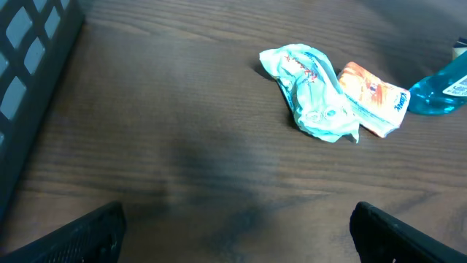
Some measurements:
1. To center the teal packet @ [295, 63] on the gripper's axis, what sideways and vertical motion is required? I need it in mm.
59 to the right, 32 up
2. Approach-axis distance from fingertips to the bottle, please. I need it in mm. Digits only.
164
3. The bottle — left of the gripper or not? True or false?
false
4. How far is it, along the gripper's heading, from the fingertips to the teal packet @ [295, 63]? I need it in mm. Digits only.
161
